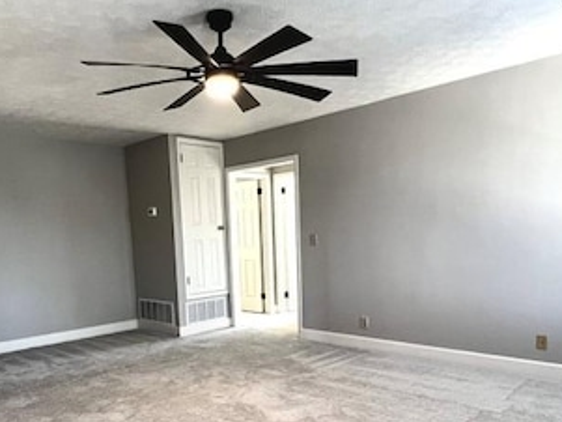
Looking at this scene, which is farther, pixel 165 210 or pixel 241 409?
pixel 165 210

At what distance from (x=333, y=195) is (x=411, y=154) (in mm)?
974

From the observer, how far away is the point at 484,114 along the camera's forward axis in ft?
14.6

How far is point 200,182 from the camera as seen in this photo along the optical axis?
647 cm

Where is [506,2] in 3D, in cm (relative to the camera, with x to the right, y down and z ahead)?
(131, -116, 317)

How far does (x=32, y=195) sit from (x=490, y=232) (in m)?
5.15

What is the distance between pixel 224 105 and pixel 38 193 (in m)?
2.79

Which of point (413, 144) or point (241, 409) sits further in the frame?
point (413, 144)

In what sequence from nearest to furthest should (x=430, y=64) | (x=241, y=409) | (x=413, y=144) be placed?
1. (x=241, y=409)
2. (x=430, y=64)
3. (x=413, y=144)

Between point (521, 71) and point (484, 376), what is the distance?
2.53 meters

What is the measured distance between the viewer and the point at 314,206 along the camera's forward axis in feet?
18.6

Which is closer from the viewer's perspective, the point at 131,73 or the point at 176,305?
the point at 131,73

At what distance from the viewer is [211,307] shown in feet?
21.0

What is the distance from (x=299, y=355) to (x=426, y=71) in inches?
113

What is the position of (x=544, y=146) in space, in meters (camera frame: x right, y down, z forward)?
(2.09, -0.45, 4.12)

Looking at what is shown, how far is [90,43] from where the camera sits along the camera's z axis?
3.32 m

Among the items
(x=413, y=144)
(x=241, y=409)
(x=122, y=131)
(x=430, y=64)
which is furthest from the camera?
(x=122, y=131)

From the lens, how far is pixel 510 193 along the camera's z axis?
168 inches

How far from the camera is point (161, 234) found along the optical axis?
636 cm

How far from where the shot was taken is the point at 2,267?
554 centimetres

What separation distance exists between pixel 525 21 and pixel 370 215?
88.1 inches

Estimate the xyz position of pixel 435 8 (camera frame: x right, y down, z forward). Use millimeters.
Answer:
(906, -1147, 3181)

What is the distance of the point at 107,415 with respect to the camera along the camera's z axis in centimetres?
325
